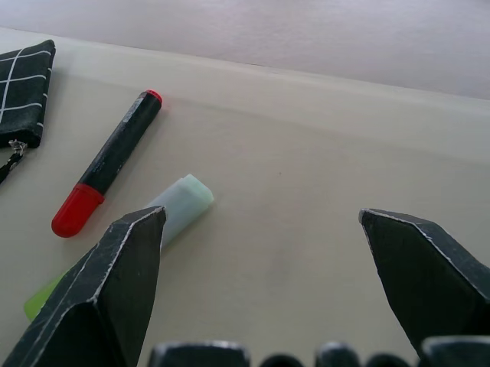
1. What's the end-to-end length of the red marker? Tell me briefly.
The overall length of the red marker works out to 4.6in.
2. The grid pouch — depth? Tell me briefly.
From where the picture was taken, the grid pouch is about 10.4in away.
3. I'm about to grab the red marker. How wide is it? Tell me briefly.
The real-world width of the red marker is close to 0.7in.
